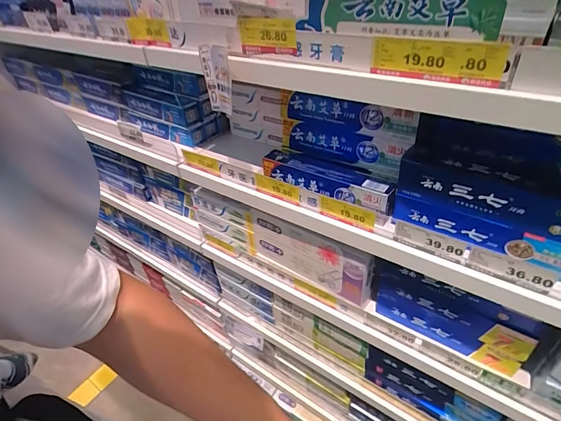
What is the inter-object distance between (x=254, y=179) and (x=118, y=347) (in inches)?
13.09

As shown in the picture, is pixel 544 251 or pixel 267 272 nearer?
pixel 544 251

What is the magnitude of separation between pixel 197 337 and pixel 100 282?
122 millimetres

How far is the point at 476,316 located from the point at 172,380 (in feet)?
1.43

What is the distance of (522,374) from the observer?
0.55 m

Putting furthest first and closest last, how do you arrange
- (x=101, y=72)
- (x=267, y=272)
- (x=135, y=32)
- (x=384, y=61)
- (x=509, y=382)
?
1. (x=101, y=72)
2. (x=267, y=272)
3. (x=135, y=32)
4. (x=509, y=382)
5. (x=384, y=61)

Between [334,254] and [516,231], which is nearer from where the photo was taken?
[516,231]

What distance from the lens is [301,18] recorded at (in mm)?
408

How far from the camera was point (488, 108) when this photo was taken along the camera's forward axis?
33.3 cm

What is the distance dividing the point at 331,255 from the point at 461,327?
23.1 cm

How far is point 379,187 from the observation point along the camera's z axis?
0.50 meters

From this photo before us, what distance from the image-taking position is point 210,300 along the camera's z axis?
1012mm

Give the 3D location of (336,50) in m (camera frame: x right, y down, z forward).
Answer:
(0.063, -0.179, 0.390)

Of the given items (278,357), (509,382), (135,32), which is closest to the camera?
(509,382)

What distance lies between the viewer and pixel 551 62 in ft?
0.98

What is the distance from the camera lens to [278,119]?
2.241 ft

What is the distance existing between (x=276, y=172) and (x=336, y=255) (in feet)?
0.57

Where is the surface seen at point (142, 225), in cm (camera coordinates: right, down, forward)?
(-42.4, 4.5, 106.8)

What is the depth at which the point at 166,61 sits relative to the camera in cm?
55.7

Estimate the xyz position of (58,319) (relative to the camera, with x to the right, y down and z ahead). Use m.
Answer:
(-0.197, 0.097, 0.309)

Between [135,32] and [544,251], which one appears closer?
[544,251]

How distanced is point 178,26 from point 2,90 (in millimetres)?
958

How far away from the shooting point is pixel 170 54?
548mm
